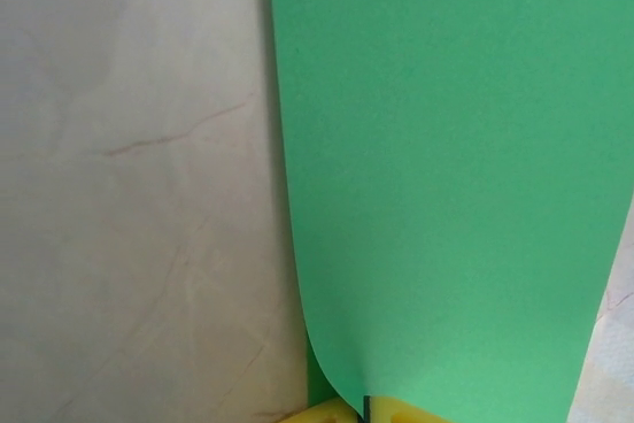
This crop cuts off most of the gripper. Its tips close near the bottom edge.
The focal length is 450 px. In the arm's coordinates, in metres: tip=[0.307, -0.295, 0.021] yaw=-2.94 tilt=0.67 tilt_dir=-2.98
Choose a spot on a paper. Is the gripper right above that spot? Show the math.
Paper: at (484, 204)
Spot straight below the gripper: (356, 413)
Gap right in the picture ≈ 0.033 m
Gap up in the picture ≈ 0.040 m
Picture right, in the arm's axes = (cos(yaw), sin(yaw)) = (cos(-2.94), sin(-2.94)) = (-0.980, -0.200)
Picture up, in the arm's axes = (-sin(yaw), cos(yaw)) = (0.200, -0.980)
Move = gap right * picture right + gap up * picture up = 0.033 * (-0.980, -0.200) + 0.040 * (0.200, -0.980) = (-0.024, -0.046) m
New position = tip + move = (0.307, -0.295) + (-0.024, -0.046) = (0.283, -0.341) m
Length of the move = sqrt((-0.024)^2 + (-0.046)^2) = 0.052 m
Lined up (within 0.02 m)? 0.052 >= 0.02, so no
